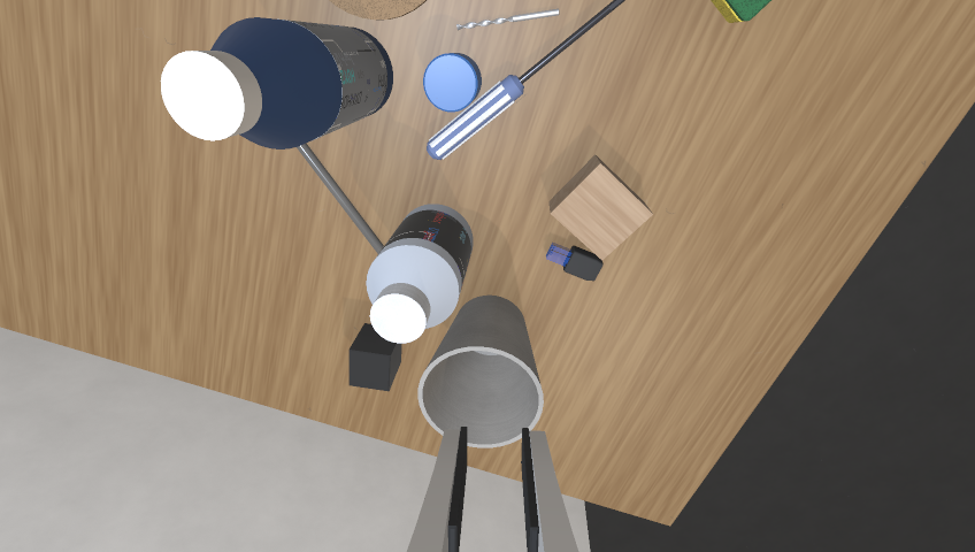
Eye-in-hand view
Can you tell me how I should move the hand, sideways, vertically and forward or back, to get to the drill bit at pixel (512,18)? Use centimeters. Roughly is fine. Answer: right 1; up 13; forward 24
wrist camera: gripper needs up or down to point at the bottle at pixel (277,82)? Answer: up
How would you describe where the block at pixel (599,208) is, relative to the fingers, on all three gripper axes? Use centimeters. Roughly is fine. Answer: right 7; up 1; forward 23
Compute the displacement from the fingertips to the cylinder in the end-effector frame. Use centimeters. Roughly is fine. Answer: left 3; up 9; forward 23
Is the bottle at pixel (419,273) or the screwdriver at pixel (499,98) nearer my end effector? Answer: bottle
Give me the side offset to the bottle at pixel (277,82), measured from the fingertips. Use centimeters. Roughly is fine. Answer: left 9
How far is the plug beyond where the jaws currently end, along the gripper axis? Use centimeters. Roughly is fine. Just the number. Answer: 26
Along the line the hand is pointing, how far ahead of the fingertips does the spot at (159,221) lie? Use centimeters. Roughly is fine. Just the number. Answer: 28
